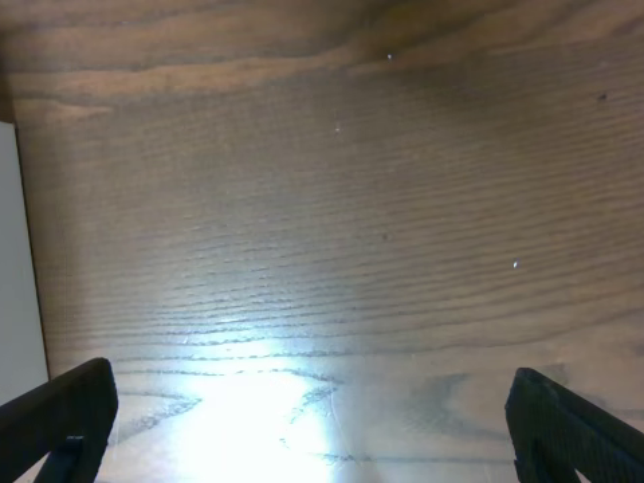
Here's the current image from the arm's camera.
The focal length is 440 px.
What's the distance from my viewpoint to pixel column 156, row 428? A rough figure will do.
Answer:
The camera is 27 cm from pixel column 156, row 428.
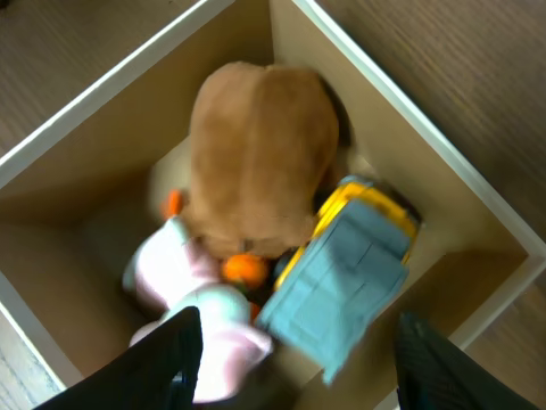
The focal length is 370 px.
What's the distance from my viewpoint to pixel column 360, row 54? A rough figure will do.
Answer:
The camera is 16 cm from pixel column 360, row 54.
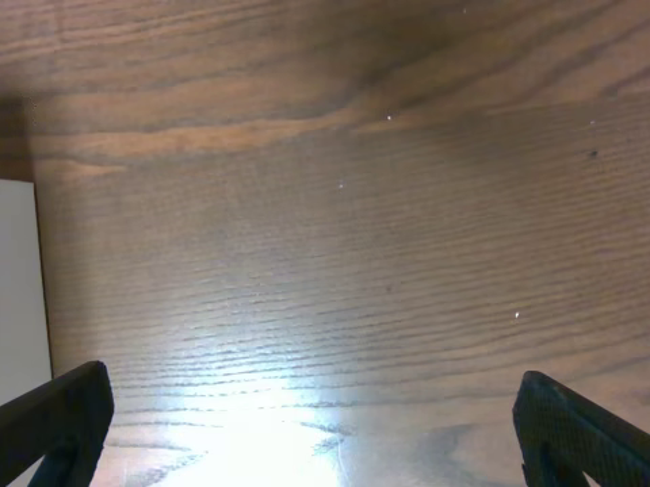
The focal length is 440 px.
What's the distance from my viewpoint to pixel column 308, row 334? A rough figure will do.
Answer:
The camera is 27 cm from pixel column 308, row 334.
